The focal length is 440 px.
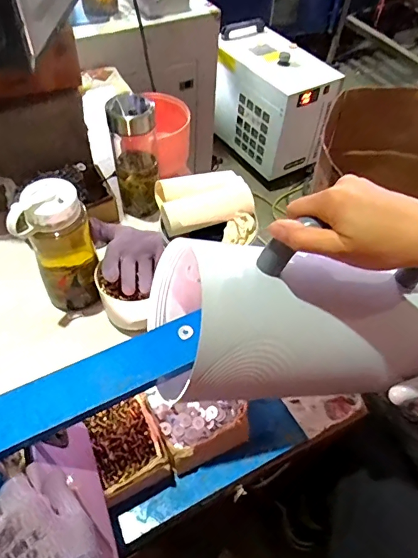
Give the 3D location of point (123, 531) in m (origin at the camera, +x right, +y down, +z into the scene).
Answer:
(-0.090, 0.264, 0.458)

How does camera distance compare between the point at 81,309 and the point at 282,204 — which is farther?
the point at 282,204

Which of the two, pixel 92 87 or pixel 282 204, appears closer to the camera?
pixel 92 87

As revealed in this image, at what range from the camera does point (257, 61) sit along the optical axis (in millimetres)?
1682

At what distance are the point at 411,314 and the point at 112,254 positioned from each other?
38.4 centimetres

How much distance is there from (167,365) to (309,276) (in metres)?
0.160

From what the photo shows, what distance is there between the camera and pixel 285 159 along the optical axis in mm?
1822

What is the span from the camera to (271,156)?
181.2 centimetres

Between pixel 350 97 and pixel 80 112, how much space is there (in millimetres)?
946

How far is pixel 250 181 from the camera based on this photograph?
1979mm

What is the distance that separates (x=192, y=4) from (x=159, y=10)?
0.096m

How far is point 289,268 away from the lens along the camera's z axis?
0.420 m

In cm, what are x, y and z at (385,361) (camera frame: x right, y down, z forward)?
(18.1, 8.4, 45.0)

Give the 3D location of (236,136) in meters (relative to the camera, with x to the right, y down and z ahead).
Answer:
(0.119, -0.621, 1.898)

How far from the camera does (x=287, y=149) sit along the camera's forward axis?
180.8cm

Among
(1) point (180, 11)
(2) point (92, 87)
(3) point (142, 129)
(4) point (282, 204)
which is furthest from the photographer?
(4) point (282, 204)

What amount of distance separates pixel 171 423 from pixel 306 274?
23.5cm

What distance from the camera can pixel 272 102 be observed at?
166.5 centimetres

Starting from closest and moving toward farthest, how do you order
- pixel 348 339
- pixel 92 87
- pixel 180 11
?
pixel 348 339
pixel 92 87
pixel 180 11

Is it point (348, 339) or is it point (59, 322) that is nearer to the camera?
point (348, 339)

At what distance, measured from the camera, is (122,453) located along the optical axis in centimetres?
47.3

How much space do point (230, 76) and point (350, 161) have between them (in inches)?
23.69

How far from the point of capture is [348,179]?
363mm
